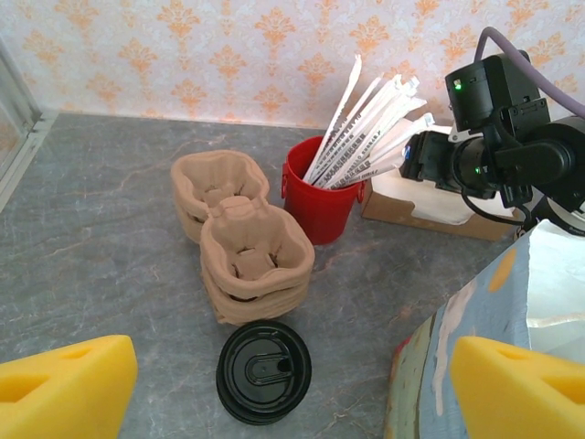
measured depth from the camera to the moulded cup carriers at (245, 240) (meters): 0.400
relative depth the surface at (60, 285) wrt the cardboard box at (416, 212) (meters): -0.068
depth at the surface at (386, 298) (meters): 0.461
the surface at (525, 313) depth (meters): 0.170
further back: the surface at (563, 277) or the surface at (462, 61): surface at (462, 61)
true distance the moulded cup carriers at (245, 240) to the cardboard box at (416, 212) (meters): 0.251
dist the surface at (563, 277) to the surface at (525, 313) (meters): 0.113
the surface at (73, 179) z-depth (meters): 0.533
